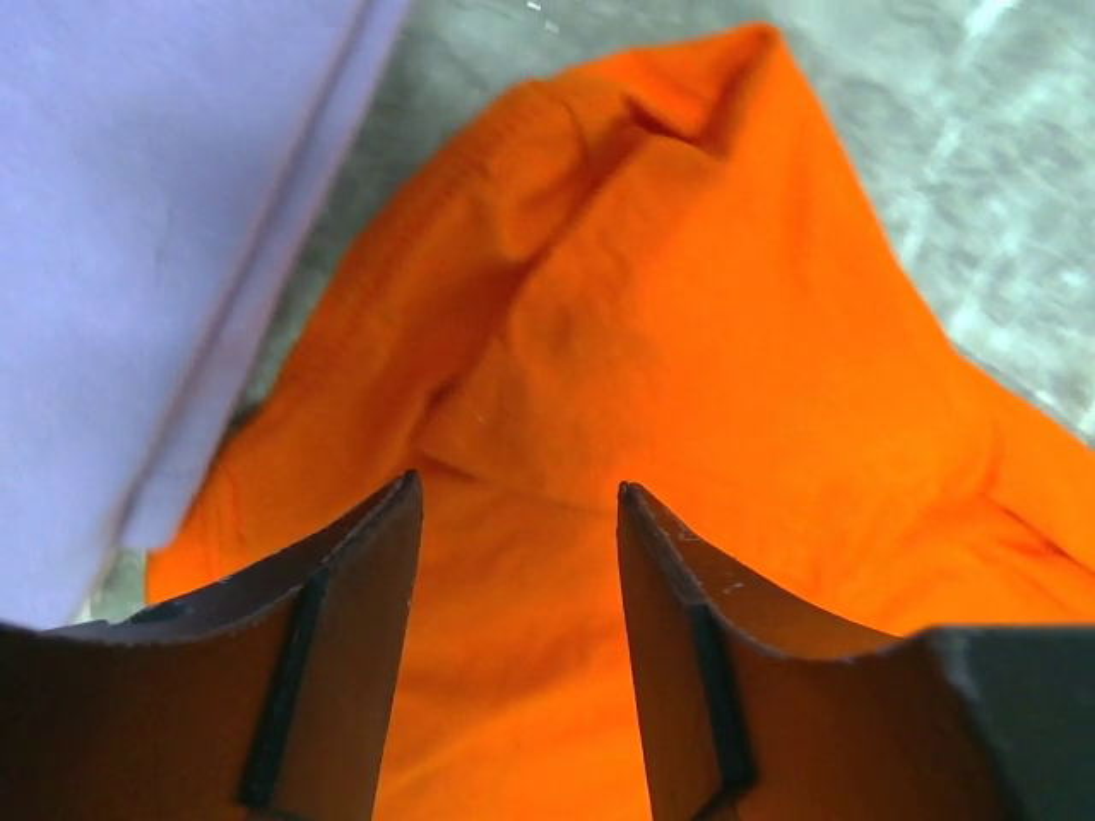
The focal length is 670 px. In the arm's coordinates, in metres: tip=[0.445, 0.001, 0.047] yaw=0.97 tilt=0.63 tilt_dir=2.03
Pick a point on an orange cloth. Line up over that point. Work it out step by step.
Orange cloth: pixel (640, 281)
Going straight down, the gripper lands at: (492, 456)
Offset right in the image: about 0.037 m
Offset up in the image: about 0.043 m
Image right, in the arm's axes = (cos(yaw), sin(yaw)) = (cos(0.97), sin(0.97)) = (0.565, 0.825)
Image up, in the arm's axes = (-sin(yaw), cos(yaw)) = (-0.825, 0.565)
Move = offset right * image right + offset up * image up = 0.037 * (0.565, 0.825) + 0.043 * (-0.825, 0.565) = (-0.015, 0.055) m
New position = tip + move = (0.445, 0.001) + (-0.015, 0.055) = (0.430, 0.056) m
Distance to move = sqrt((-0.015)^2 + 0.055^2) = 0.057 m
Lined up before moving (within 0.02 m)? 0.057 >= 0.02, so no
